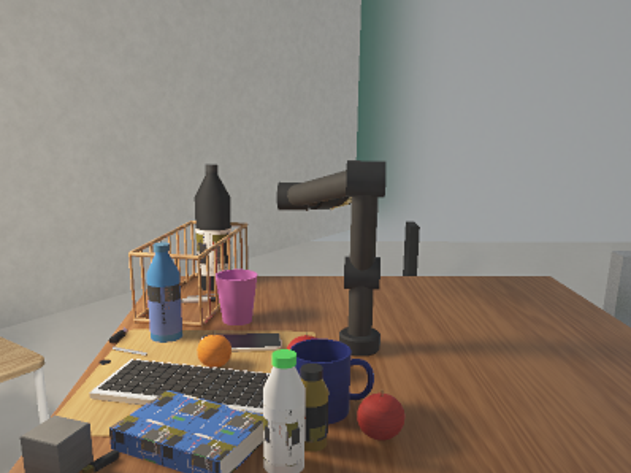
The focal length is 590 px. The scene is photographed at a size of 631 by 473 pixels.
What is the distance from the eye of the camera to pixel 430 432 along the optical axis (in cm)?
83.6

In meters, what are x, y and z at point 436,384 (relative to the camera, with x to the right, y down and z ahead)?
(0.207, 0.253, 0.985)

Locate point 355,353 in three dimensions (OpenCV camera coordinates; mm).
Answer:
(76, 219, 1092)

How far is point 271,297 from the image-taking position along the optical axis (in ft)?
4.719

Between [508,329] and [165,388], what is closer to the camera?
[165,388]

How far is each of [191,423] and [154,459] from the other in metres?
0.066

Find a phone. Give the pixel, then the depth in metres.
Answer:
(252, 342), 1.137 metres

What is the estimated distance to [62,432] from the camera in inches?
28.52

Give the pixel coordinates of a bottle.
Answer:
(213, 223)

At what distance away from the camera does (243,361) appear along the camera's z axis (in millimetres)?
1069

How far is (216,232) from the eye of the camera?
1.453 metres

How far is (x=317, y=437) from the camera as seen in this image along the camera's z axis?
78.0 centimetres

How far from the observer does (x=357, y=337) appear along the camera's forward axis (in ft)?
3.608

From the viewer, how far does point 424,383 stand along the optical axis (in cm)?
99.1

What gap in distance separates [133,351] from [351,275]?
43.0 cm

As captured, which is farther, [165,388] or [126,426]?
[165,388]

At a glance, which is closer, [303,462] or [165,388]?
[303,462]

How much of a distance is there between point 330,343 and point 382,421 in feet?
0.552

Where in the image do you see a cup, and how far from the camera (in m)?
[237,296], 1.225 m

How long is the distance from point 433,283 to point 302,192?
55.1 centimetres
